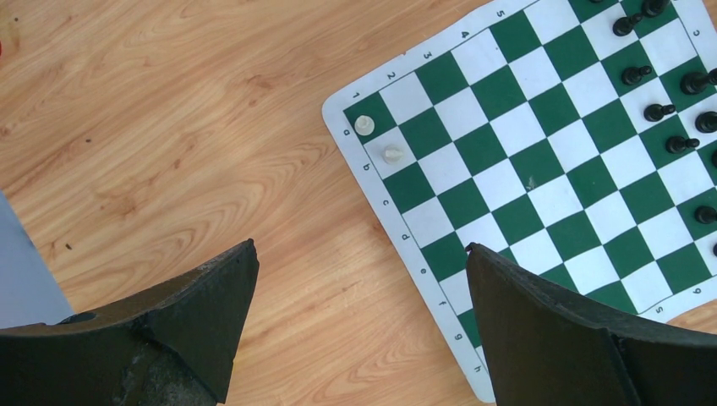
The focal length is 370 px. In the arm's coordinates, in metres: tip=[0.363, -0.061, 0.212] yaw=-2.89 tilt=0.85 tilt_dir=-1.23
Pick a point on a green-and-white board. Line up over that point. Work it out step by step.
Green-and-white board: pixel (536, 173)
Going straight down, the gripper lands at: (382, 216)
Error right in the picture ≈ 0.141 m
Error up in the picture ≈ 0.041 m
Picture right, in the arm's axes = (cos(yaw), sin(yaw)) = (cos(-2.89), sin(-2.89)) = (-0.969, -0.249)
Picture up, in the arm's axes = (-sin(yaw), cos(yaw)) = (0.249, -0.969)
Move = error right × picture right + error up × picture up = 0.141 × (-0.969, -0.249) + 0.041 × (0.249, -0.969) = (-0.126, -0.075) m
New position = tip + move = (0.363, -0.061) + (-0.126, -0.075) = (0.237, -0.136) m
Distance to move = √((-0.126)² + (-0.075)²) = 0.147 m
Lined up before moving (within 0.02 m)? 0.147 ≥ 0.02, so no
